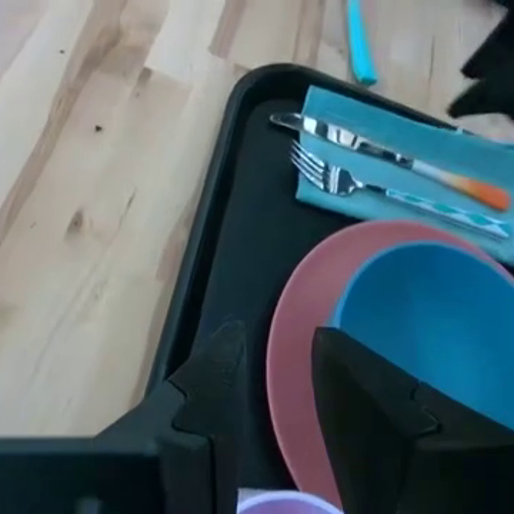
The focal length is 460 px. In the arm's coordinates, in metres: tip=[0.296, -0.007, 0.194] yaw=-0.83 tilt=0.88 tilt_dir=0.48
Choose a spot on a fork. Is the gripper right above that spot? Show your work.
Fork: at (327, 170)
Going straight down, the gripper lands at: (161, 444)
Gap right in the picture: about 0.117 m
Gap up in the picture: about 0.214 m
Picture right, in the arm's axes = (cos(yaw), sin(yaw)) = (cos(-0.83), sin(-0.83)) = (0.675, -0.738)
Picture up, in the arm's axes = (-sin(yaw), cos(yaw)) = (0.738, 0.675)
Move = gap right * picture right + gap up * picture up = 0.117 * (0.675, -0.738) + 0.214 * (0.738, 0.675) = (0.237, 0.058) m
New position = tip + move = (0.296, -0.007) + (0.237, 0.058) = (0.533, 0.051) m
Distance to move = sqrt(0.237^2 + 0.058^2) = 0.244 m
Lined up (within 0.02 m)? 0.244 >= 0.02, so no
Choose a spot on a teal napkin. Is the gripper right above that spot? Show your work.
Teal napkin: at (427, 177)
Going straight down, the gripper lands at: (161, 444)
Gap right in the picture: about 0.217 m
Gap up in the picture: about 0.228 m
Picture right, in the arm's axes = (cos(yaw), sin(yaw)) = (cos(-0.83), sin(-0.83)) = (0.675, -0.738)
Picture up, in the arm's axes = (-sin(yaw), cos(yaw)) = (0.738, 0.675)
Move = gap right * picture right + gap up * picture up = 0.217 * (0.675, -0.738) + 0.228 * (0.738, 0.675) = (0.315, -0.006) m
New position = tip + move = (0.296, -0.007) + (0.315, -0.006) = (0.611, -0.013) m
Distance to move = sqrt(0.315^2 + (-0.006)^2) = 0.315 m
Lined up (within 0.02 m)? 0.315 >= 0.02, so no
